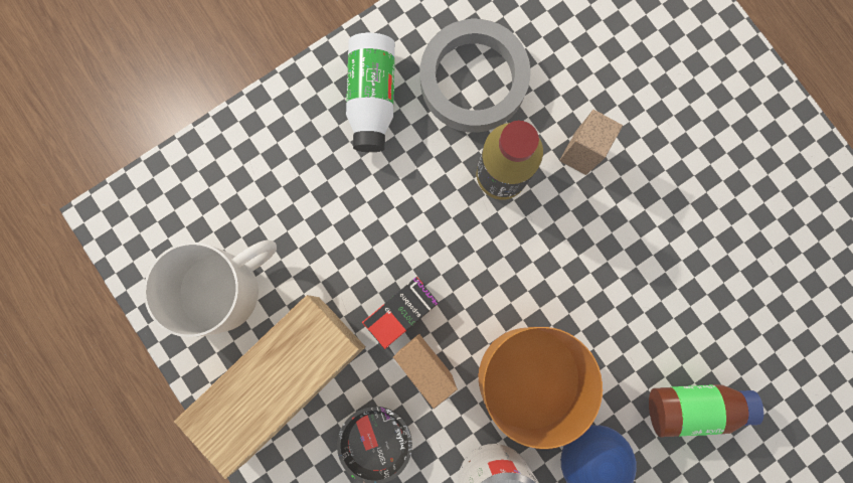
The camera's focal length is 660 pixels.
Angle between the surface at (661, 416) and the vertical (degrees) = 2
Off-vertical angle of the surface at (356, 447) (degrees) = 90
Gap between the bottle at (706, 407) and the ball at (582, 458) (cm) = 3.0
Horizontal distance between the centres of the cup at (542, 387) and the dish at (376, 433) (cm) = 15.3
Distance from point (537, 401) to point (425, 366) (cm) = 17.0
